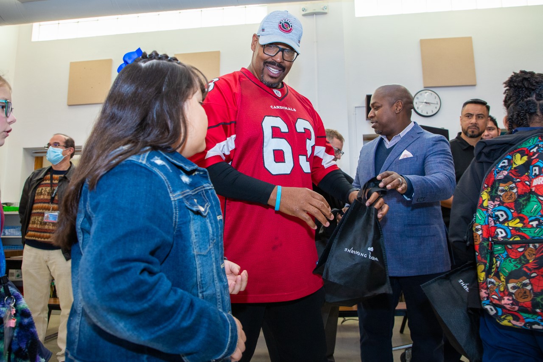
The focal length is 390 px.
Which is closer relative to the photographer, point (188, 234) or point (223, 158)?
point (188, 234)

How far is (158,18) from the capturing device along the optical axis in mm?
7164

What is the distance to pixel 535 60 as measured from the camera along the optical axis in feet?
20.6

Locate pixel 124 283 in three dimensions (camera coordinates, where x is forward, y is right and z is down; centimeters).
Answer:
(68, -26, 18)

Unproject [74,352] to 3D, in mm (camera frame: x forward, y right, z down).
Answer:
(825, -422, 367)

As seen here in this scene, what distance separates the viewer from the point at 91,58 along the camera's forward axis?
721 cm

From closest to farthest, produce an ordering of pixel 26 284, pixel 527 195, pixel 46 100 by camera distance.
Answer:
pixel 527 195
pixel 26 284
pixel 46 100

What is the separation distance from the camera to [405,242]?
7.03 ft

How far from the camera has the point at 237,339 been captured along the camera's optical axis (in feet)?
2.82

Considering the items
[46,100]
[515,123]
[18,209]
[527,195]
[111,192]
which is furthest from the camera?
[46,100]

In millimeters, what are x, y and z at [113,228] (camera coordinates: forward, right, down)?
(694, -284, 86)

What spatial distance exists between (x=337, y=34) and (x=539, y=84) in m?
5.33

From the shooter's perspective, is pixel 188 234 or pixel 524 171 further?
pixel 524 171

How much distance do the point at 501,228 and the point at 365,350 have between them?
1.17m

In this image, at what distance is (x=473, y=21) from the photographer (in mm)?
6438

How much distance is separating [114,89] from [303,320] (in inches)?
45.1

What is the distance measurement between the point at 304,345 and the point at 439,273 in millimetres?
1018

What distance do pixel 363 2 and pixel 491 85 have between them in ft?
8.40

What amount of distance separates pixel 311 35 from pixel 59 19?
3880 millimetres

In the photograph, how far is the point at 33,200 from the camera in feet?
12.6

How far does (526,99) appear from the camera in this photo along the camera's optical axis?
5.16ft

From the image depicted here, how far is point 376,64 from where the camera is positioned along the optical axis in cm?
654

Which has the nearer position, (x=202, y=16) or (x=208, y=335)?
(x=208, y=335)
